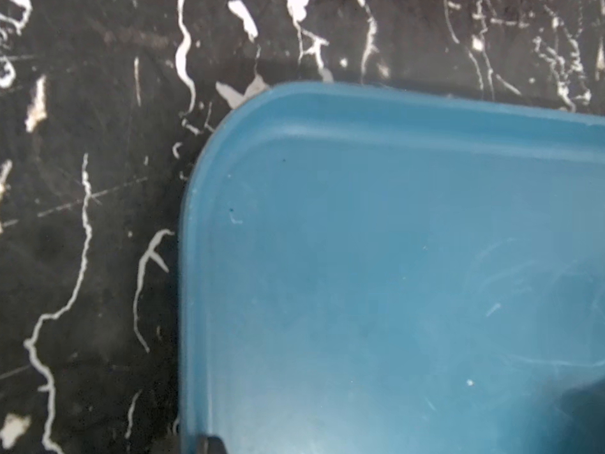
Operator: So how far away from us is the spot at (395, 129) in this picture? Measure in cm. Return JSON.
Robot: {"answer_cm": 13.7}
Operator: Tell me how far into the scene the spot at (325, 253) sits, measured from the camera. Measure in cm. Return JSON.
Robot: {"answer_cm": 12.1}
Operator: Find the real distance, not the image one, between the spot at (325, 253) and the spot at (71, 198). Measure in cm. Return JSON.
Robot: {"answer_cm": 6.7}
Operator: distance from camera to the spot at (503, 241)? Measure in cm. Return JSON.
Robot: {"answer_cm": 15.5}
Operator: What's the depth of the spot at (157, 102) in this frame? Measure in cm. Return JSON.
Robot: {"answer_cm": 10.2}
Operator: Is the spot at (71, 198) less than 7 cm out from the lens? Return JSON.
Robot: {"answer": false}
